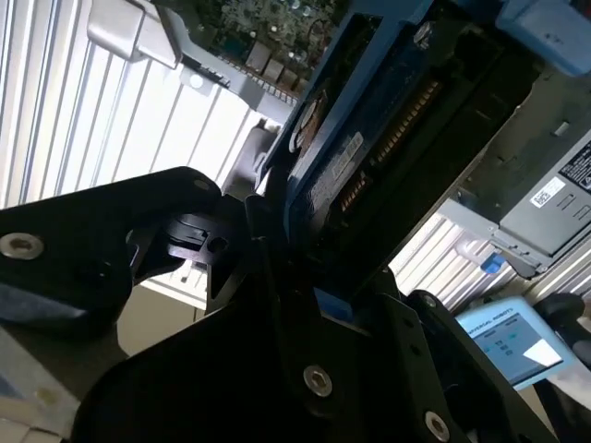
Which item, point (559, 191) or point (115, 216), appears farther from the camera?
point (559, 191)

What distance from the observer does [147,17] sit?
0.772 feet

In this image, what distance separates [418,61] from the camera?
0.303 feet

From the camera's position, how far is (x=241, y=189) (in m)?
0.472

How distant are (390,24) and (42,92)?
47.3 cm

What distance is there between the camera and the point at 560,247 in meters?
0.318

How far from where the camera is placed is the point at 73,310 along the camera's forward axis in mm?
61

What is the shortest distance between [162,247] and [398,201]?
2.66 inches

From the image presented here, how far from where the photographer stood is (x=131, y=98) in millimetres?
436

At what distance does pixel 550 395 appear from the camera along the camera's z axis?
890mm

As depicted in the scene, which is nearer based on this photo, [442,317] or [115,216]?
[115,216]

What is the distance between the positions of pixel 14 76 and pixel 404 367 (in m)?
0.530

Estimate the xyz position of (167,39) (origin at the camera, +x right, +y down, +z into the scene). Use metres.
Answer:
(-0.085, -0.121, 0.243)

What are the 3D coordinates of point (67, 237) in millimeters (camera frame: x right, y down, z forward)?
(-45, 4, 72)

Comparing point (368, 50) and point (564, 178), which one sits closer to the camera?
point (368, 50)

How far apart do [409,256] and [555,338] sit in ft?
0.914

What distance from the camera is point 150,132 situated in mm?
458

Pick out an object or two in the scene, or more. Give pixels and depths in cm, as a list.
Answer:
- disk (355, 152): 10.5 cm
